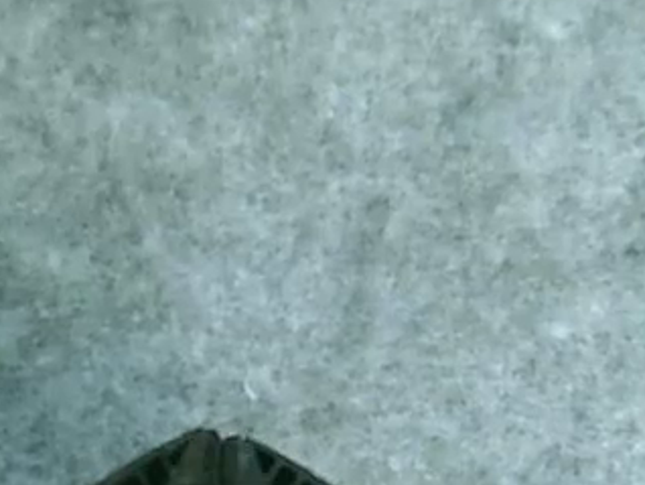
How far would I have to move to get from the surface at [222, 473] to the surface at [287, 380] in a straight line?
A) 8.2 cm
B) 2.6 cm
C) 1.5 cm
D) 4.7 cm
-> B)
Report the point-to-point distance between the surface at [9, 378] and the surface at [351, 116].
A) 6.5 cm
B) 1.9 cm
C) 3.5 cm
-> A)
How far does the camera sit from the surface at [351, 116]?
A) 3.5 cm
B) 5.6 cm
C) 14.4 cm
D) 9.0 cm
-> C)
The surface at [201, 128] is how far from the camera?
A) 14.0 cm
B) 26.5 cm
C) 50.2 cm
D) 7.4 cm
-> A)
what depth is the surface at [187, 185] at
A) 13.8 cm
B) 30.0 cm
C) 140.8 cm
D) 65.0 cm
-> A)
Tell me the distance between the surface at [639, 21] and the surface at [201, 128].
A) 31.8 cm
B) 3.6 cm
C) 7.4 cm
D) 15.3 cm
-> C)
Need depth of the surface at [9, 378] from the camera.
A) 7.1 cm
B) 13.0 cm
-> B)
